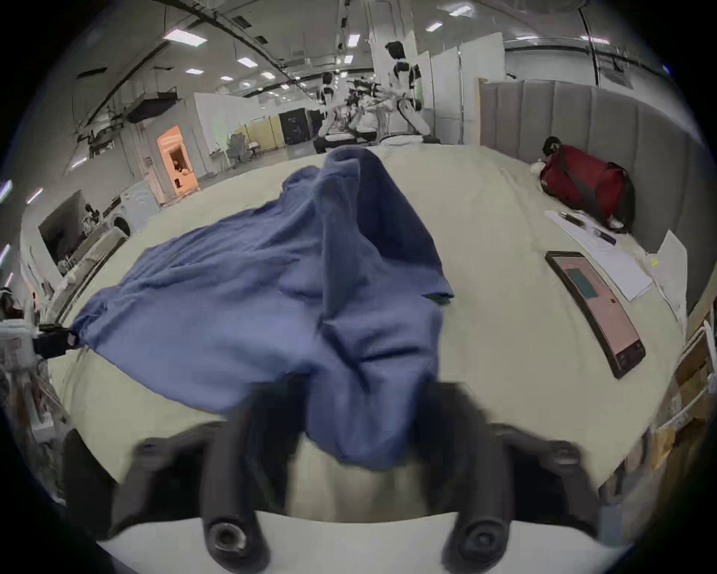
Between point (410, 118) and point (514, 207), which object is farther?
point (410, 118)

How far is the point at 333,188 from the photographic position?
0.633 feet

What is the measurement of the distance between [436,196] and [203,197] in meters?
0.908

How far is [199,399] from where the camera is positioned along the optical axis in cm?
15.0

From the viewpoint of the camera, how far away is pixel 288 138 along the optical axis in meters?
6.081

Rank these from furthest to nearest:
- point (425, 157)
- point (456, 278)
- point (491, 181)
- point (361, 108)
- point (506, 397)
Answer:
point (361, 108)
point (425, 157)
point (491, 181)
point (456, 278)
point (506, 397)

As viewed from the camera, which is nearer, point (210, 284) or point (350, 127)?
point (210, 284)

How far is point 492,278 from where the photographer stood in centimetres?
17.5

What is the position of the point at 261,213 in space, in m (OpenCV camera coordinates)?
(-0.167, -0.127, 0.326)

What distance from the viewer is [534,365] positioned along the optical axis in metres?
0.111

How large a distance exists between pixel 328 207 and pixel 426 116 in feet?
14.306

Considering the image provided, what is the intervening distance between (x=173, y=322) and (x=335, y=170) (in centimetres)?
28.7

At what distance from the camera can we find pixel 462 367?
125 mm

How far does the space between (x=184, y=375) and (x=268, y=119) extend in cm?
831.9

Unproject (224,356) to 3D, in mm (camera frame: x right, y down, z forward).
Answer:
(-139, 72, 185)

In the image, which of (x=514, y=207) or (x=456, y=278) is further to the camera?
(x=514, y=207)

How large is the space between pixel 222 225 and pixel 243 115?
8.354 m

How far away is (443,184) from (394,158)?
297 millimetres

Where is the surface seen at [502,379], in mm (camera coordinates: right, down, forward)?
(96, 62, 112)

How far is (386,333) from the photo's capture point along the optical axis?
167 mm

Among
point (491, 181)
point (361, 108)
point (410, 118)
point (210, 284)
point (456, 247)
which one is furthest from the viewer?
point (361, 108)

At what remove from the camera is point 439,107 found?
2590mm

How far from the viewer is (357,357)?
158 mm
